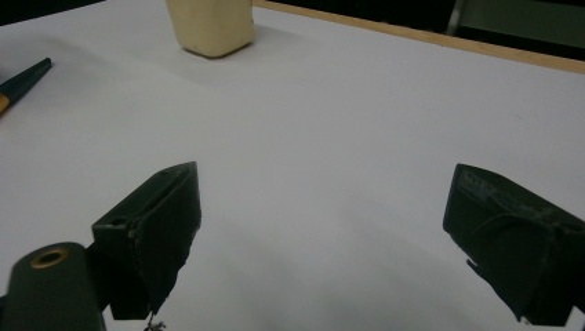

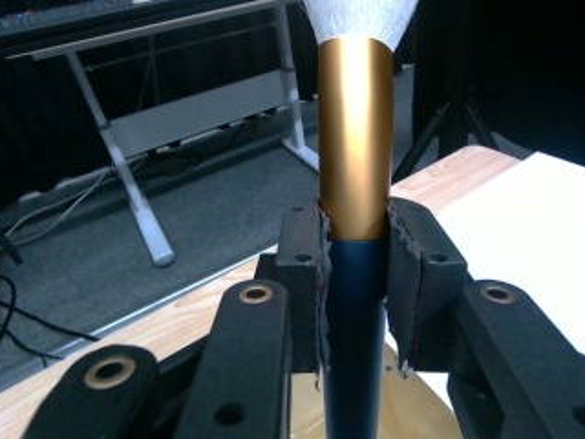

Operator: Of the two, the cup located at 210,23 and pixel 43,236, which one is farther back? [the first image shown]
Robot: The cup located at 210,23
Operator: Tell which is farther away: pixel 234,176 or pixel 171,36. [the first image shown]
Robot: Pixel 171,36
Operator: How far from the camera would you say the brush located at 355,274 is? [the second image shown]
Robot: 9.4 cm
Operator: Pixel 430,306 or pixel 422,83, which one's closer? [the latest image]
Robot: Pixel 430,306
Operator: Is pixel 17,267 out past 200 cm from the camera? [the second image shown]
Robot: Nope
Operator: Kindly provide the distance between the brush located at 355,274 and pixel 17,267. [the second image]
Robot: 177.5 cm
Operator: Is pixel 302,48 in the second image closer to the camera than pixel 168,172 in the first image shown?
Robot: Nope
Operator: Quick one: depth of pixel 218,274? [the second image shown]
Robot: 134.1 cm
